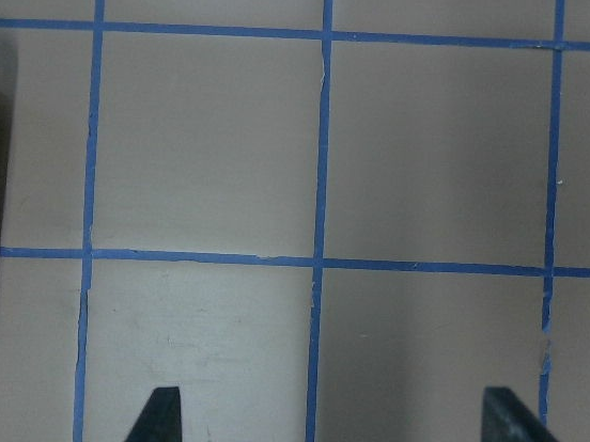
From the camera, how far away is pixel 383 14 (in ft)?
1.67

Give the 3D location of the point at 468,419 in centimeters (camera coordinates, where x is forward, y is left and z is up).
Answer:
(51.0, -17.9, -20.4)

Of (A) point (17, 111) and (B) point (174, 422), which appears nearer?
(B) point (174, 422)

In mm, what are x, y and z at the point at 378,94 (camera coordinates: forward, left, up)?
(510, -86, 131)

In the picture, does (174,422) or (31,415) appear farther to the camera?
(31,415)

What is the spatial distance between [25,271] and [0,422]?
155 millimetres

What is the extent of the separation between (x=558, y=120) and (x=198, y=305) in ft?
1.37

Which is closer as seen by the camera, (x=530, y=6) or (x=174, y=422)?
(x=174, y=422)

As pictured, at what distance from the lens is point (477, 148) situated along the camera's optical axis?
512 mm

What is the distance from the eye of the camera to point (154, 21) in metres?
0.51

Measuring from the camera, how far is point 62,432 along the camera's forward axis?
50.1cm

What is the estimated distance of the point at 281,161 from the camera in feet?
1.67

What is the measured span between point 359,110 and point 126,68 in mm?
243

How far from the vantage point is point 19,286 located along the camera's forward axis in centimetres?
50.1

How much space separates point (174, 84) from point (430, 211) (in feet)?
0.96

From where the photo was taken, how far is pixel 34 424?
50.0cm

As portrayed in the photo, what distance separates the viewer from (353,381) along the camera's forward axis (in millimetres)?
508

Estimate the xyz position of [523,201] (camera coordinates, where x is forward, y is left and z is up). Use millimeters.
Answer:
(513, -236, 20)

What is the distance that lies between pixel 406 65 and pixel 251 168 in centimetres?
19.2

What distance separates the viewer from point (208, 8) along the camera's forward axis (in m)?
0.51

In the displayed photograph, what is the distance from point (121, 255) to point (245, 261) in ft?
0.42
